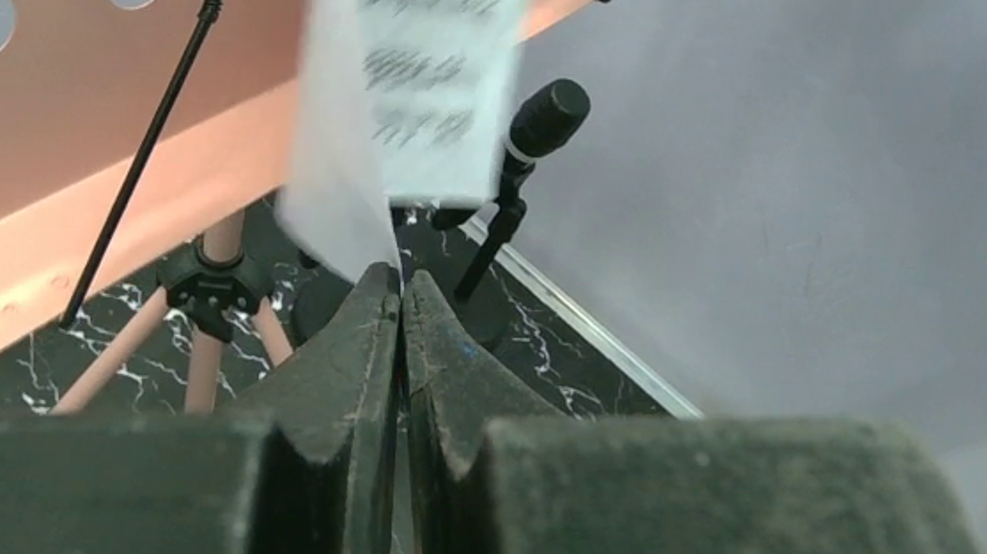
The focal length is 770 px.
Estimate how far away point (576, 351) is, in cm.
78.2
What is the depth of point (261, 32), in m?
0.238
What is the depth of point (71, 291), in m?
0.189
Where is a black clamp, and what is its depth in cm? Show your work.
Location: (208, 287)
Edges: (184, 314), (230, 261)
Apparent size = sqrt((230 - 184)^2 + (314 - 261)^2) = 70 px
Real size: about 3.6 cm
Depth = focal length * real size / apparent size = 770 * 3.6 / 70 = 39.6 cm
